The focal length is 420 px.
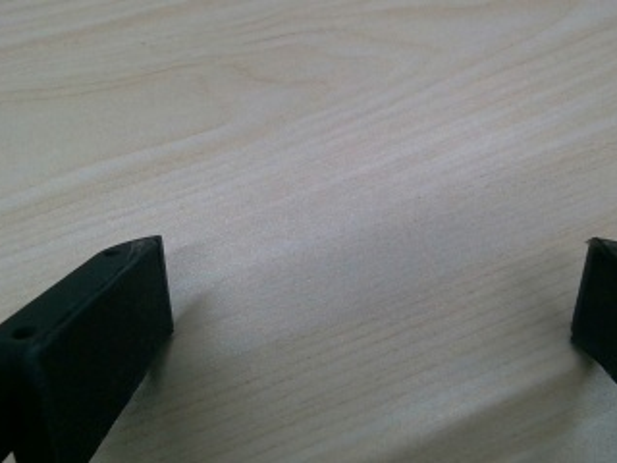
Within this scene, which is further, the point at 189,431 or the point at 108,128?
the point at 108,128

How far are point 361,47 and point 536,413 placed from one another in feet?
0.384

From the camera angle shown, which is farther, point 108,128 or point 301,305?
point 108,128

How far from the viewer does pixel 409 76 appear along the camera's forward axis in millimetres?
131

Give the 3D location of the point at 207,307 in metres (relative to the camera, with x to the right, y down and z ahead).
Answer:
(-0.024, 0.018, 0.102)

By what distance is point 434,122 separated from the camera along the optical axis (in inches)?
4.80

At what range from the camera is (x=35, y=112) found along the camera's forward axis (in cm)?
13.4

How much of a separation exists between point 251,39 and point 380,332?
107mm

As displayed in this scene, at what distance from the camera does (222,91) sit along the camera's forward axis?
0.436 feet

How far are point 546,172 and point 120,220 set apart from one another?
0.116 meters

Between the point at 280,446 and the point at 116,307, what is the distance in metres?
0.044

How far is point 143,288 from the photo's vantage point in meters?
0.078

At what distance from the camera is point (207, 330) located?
0.099m

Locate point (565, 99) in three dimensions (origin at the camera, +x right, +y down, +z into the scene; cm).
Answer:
(7.9, -4.0, 12.3)

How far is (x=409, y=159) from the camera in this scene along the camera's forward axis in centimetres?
11.7

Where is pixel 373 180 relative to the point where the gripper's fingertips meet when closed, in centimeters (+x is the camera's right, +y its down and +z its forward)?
(0.1, -2.2, 0.2)

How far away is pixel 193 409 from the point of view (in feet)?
0.301

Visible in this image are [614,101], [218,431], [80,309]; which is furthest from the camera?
[614,101]

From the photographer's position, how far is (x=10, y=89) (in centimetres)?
14.0

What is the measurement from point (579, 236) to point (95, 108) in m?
0.144

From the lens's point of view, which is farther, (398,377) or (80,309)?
(398,377)

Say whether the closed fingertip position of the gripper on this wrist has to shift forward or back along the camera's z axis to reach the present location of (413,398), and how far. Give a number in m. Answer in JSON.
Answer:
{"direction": "back", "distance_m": 0.024}

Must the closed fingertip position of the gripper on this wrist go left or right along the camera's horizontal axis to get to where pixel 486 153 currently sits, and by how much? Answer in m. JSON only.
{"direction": "right", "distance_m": 0.034}

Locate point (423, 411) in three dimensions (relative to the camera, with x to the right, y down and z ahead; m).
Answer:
(0.024, 0.038, 0.087)

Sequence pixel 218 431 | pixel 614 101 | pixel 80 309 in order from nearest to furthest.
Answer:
1. pixel 80 309
2. pixel 218 431
3. pixel 614 101

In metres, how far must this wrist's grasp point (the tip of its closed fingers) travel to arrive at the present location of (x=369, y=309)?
0.018

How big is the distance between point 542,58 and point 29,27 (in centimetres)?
17.7
